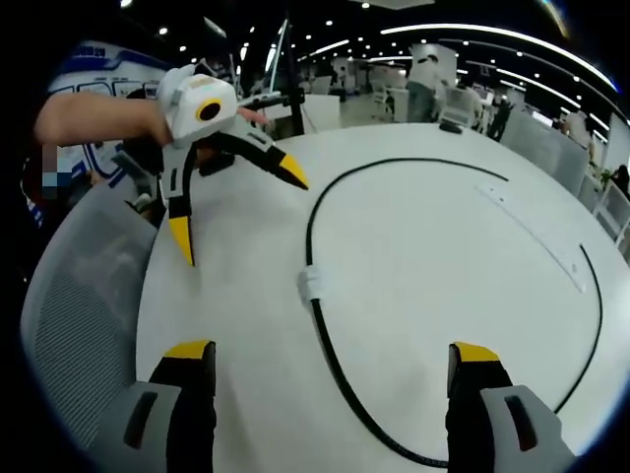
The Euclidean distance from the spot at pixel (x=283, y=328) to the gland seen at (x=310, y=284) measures 2in.
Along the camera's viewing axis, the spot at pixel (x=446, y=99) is 76in out.
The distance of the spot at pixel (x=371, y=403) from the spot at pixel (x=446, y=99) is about 127in.
